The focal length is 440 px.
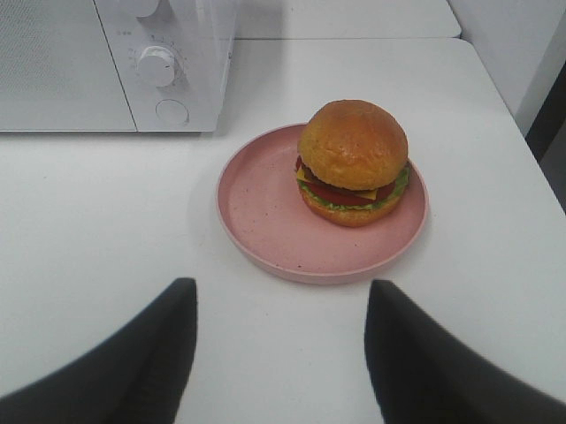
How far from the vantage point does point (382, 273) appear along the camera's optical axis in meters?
0.418

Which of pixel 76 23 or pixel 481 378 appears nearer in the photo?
pixel 481 378

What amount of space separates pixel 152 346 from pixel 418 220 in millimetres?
383

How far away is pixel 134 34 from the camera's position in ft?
1.382

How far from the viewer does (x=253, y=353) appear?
368 millimetres

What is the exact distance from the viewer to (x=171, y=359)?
0.292ft

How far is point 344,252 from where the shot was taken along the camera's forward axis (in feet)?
1.410

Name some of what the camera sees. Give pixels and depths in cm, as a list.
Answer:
- pink plate [266,213]: 46.5 cm
- burger [353,161]: 39.3 cm

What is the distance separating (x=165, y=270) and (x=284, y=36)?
0.450 metres

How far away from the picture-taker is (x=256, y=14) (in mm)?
758

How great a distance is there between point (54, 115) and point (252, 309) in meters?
0.314

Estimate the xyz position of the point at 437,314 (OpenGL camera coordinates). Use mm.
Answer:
(135, -103, -390)

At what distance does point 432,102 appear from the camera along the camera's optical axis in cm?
59.2

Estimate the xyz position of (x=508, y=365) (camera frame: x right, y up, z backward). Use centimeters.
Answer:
(18.1, -13.6, -36.1)

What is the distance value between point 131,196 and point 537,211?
0.431m

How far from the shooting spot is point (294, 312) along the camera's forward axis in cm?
39.2

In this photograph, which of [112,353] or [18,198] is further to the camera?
[18,198]

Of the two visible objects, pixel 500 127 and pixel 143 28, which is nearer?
pixel 143 28
